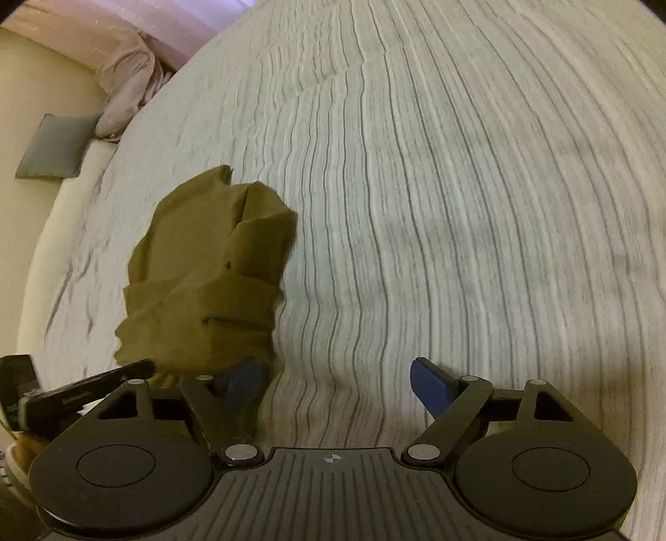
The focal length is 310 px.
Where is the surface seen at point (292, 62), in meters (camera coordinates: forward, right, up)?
(0.409, -0.060, 0.364)

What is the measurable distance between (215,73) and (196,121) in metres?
0.200

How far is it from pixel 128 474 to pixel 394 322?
19.1 centimetres

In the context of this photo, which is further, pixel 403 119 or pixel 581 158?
pixel 403 119

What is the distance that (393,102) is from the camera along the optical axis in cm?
26.6

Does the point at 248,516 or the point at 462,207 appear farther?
the point at 462,207

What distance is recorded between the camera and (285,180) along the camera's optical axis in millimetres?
323

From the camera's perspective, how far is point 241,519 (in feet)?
0.128

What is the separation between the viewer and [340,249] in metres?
0.257

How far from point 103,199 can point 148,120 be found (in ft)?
1.179

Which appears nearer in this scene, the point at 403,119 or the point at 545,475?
the point at 545,475

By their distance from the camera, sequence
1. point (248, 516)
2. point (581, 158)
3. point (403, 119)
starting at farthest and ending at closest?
point (403, 119) → point (581, 158) → point (248, 516)

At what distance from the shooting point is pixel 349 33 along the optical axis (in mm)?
348

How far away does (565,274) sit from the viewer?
156 mm

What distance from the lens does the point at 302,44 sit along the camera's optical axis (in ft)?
1.360

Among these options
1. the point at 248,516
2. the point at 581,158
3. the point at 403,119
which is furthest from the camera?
the point at 403,119

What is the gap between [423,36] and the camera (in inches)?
10.50

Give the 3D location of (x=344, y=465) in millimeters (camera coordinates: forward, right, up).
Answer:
(55, 3, -35)

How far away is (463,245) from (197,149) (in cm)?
51.2

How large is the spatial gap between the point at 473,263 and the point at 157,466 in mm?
203

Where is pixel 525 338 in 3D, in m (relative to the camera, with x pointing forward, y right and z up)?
(0.162, 0.118, -0.031)

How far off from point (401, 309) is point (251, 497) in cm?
18.2

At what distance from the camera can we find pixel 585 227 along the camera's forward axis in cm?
15.1
